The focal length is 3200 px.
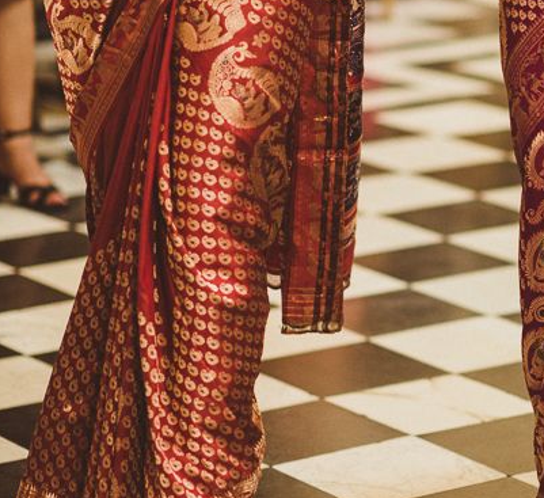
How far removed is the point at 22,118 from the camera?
8163mm

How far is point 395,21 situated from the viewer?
12.2 metres

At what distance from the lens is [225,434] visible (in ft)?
14.5

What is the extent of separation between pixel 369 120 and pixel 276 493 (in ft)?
14.7

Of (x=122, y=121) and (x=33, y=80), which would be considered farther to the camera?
(x=33, y=80)

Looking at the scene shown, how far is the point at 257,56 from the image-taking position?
4.37m

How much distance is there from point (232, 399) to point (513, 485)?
1.04 metres

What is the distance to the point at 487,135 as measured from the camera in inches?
370

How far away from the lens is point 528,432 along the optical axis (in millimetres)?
5721

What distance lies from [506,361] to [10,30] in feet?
7.13

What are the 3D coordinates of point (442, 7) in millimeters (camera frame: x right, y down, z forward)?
(671, -948, 12560)

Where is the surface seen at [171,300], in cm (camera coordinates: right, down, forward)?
(-14, 7, 440)

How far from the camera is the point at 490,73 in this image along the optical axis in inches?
423

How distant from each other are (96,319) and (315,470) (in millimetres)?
1002

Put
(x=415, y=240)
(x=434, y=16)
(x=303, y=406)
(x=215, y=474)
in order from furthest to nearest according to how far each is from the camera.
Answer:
(x=434, y=16)
(x=415, y=240)
(x=303, y=406)
(x=215, y=474)

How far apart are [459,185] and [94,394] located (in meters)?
4.07

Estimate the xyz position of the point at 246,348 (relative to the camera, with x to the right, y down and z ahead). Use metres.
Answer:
(-0.04, 0.14, 4.44)

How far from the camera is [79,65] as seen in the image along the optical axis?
4518 mm

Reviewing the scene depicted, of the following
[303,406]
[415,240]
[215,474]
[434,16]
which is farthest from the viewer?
[434,16]

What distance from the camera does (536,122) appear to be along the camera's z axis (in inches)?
182

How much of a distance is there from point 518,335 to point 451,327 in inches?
6.6

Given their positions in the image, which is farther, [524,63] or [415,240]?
[415,240]

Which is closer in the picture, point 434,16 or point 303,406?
point 303,406
